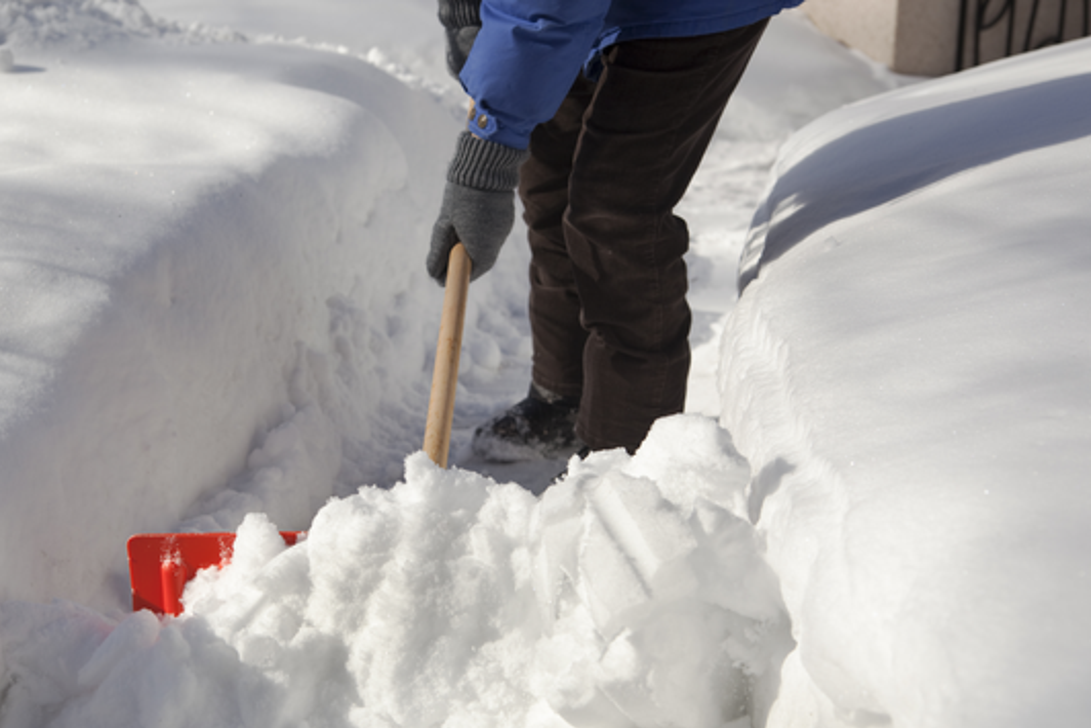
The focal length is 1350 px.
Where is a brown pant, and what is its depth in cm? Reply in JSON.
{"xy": [622, 228], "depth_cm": 233.5}
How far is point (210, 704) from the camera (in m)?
1.64
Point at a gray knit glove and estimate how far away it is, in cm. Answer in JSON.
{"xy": [474, 206], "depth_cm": 224.6}
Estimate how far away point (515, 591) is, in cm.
170.3
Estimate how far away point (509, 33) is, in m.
2.06
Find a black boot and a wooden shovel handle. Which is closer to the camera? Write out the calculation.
Black boot: at (532, 429), depth ≈ 283.4 cm
Wooden shovel handle: at (448, 357), depth ≈ 220.0 cm
Comparison: 220.0 < 283.4
Closer: wooden shovel handle
